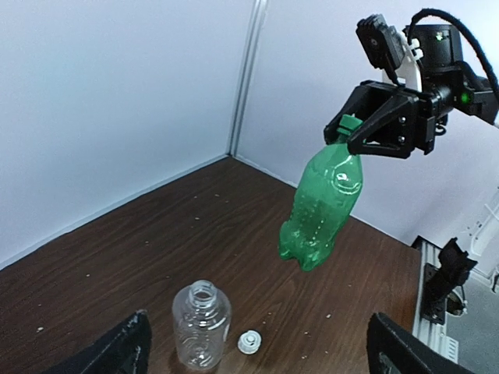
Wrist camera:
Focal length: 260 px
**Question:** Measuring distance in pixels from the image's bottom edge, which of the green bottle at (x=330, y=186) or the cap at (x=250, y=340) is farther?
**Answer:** the green bottle

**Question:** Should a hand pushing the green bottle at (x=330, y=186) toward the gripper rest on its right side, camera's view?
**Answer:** yes

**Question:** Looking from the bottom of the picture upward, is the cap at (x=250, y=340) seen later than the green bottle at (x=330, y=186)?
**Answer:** no

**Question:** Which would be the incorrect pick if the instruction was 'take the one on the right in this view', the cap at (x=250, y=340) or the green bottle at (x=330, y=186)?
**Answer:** the cap

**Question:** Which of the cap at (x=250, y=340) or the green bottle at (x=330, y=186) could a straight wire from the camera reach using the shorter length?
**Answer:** the green bottle

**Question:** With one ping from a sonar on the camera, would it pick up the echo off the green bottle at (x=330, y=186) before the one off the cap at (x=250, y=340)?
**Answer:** yes

